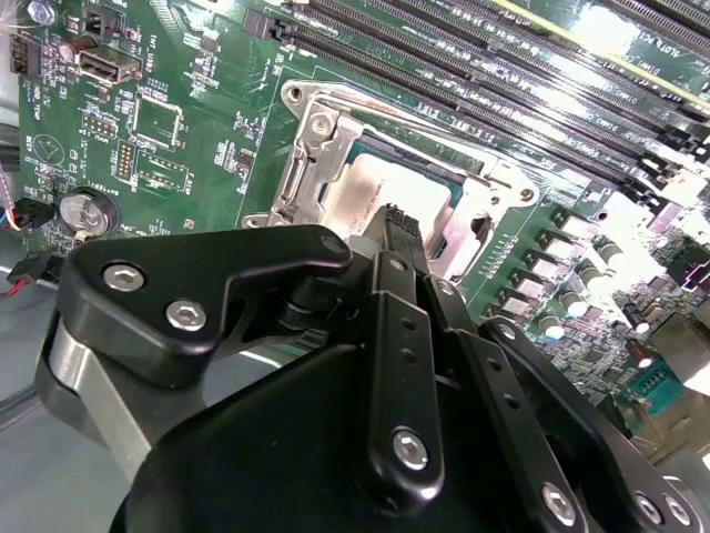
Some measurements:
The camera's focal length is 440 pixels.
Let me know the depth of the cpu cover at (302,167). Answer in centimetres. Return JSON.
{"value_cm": 16.2}
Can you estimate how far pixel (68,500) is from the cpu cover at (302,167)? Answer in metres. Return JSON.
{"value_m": 0.134}
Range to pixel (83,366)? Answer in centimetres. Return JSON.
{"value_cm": 7.3}
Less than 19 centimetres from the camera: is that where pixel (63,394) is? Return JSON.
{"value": true}
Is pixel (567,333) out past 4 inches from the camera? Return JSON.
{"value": true}
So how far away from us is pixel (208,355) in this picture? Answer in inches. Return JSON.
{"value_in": 2.8}
